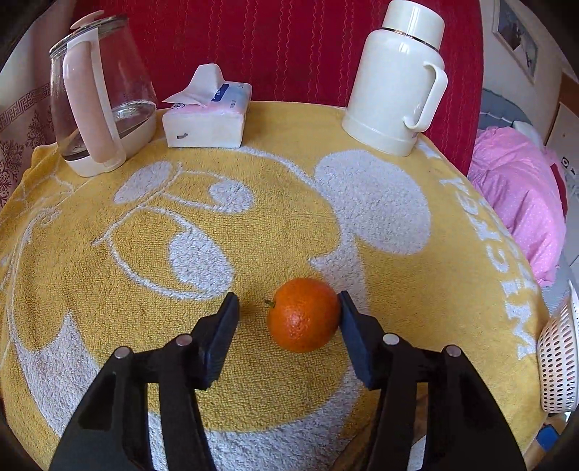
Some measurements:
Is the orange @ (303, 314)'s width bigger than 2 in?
no
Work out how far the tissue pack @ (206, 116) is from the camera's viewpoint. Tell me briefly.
Maybe 7.7 in.
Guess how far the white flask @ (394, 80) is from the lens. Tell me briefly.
Looks like 8.0 in.
